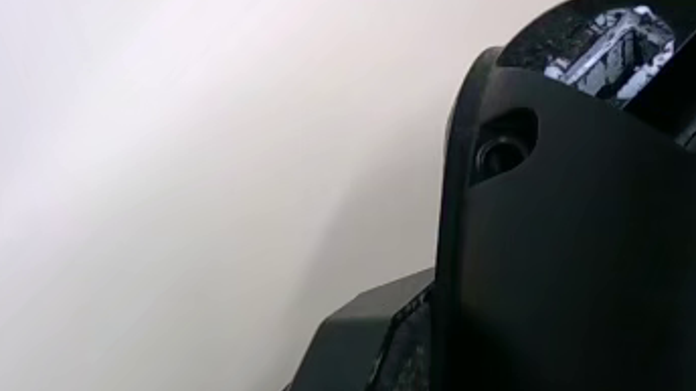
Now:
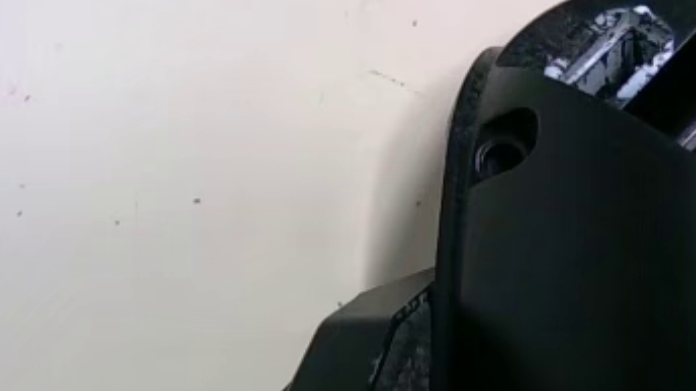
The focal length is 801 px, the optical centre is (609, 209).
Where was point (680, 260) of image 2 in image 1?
moved
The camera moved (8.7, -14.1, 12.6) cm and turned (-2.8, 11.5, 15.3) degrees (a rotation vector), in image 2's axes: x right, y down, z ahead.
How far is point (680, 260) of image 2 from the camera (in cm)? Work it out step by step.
Match in image 1: it moved, so can't triangulate
Depth ~ 8.5 cm
